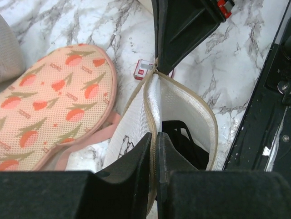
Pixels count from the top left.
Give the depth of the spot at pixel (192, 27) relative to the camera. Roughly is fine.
Roughly 20 centimeters.
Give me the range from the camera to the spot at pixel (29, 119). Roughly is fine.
32 centimeters, roughly.
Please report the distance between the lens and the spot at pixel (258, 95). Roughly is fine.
Close to 35 centimeters.
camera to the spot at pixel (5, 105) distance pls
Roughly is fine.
I'd say 33 centimeters.
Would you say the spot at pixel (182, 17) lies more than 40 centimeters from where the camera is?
no
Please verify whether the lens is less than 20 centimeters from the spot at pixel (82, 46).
no
